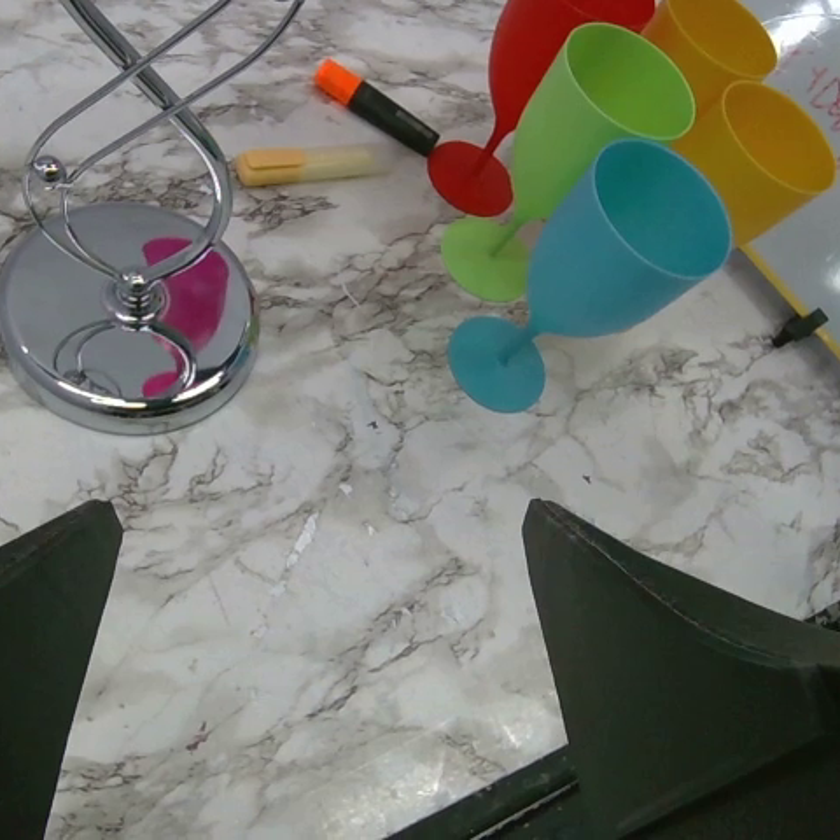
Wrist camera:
From the hand's current position, the yellow marker located at (263, 167) is to the left.
Along the tool axis, the yellow marker located at (263, 167) sits beyond the tool tip by 13.8 inches.
